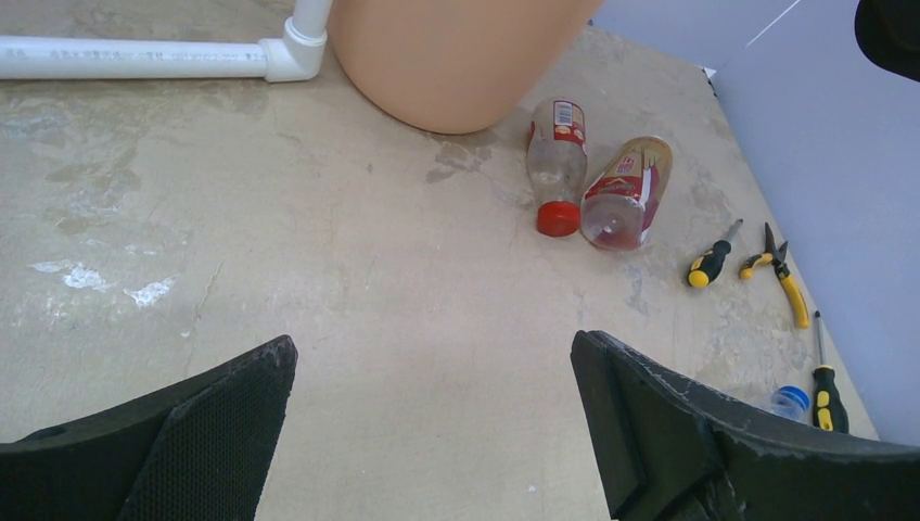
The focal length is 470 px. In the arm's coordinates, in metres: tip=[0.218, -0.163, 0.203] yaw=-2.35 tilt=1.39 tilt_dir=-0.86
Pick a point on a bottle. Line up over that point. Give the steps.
Bottle: at (621, 200)
Where the gripper would land: (326, 440)
Error right in the image ≈ 0.227 m
Error up in the image ≈ 0.221 m
Image right, in the arm's axes = (cos(yaw), sin(yaw)) = (cos(-2.35), sin(-2.35)) = (-0.703, -0.711)
Image up, in the arm's axes = (-sin(yaw), cos(yaw)) = (0.711, -0.703)
Move = error right * image right + error up * image up = 0.227 * (-0.703, -0.711) + 0.221 * (0.711, -0.703) = (-0.002, -0.317) m
Target = tip + move = (0.218, -0.163) + (-0.002, -0.317) = (0.216, -0.480) m
Length of the move = sqrt((-0.002)^2 + (-0.317)^2) = 0.317 m
Already lined up (within 0.02 m)? 0.317 >= 0.02, so no
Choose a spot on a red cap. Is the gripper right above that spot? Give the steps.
Red cap: at (557, 214)
Where the gripper would land: (326, 440)
Error right in the image ≈ 0.176 m
Error up in the image ≈ 0.212 m
Image right, in the arm's axes = (cos(yaw), sin(yaw)) = (cos(-2.35), sin(-2.35)) = (-0.703, -0.711)
Image up, in the arm's axes = (-sin(yaw), cos(yaw)) = (0.711, -0.703)
Move = error right * image right + error up * image up = 0.176 * (-0.703, -0.711) + 0.212 * (0.711, -0.703) = (0.027, -0.274) m
Target = tip + move = (0.218, -0.163) + (0.027, -0.274) = (0.245, -0.437) m
Length of the move = sqrt(0.027^2 + (-0.274)^2) = 0.275 m
Lined up (within 0.02 m)? 0.275 >= 0.02, so no
